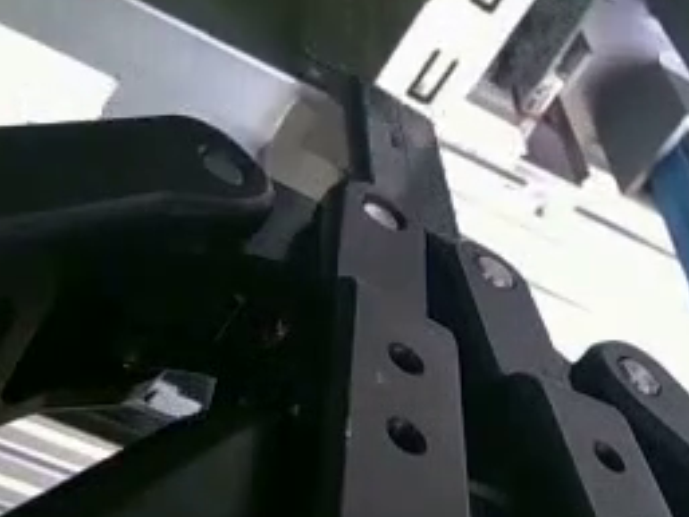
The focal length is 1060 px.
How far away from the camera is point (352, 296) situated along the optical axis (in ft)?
0.322

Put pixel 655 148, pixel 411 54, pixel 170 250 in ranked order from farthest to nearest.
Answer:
pixel 655 148, pixel 411 54, pixel 170 250

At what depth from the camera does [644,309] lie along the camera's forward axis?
453 mm

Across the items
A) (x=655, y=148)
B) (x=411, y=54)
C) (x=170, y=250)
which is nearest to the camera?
(x=170, y=250)

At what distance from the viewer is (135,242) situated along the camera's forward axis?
10.2 cm

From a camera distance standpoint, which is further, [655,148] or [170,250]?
[655,148]

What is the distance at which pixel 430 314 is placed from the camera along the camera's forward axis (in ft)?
0.397

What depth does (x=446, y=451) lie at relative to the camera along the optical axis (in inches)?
3.31

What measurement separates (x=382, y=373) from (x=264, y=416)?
1.1 centimetres

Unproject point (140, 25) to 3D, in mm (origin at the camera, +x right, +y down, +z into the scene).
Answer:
(-41, -47, 210)

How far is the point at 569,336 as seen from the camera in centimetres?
46.2

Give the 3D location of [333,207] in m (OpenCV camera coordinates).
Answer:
(-0.001, -0.006, 0.120)

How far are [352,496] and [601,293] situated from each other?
1.277ft

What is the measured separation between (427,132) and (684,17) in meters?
0.222

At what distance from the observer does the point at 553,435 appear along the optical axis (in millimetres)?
93

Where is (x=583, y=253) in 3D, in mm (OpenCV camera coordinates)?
(97, -3, 435)

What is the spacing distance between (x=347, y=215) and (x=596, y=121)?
298 mm

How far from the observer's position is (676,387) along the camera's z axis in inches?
4.57

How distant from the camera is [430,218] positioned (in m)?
0.130

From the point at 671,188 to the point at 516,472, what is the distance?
27.5 cm

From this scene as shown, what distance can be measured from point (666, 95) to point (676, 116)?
0.013 m
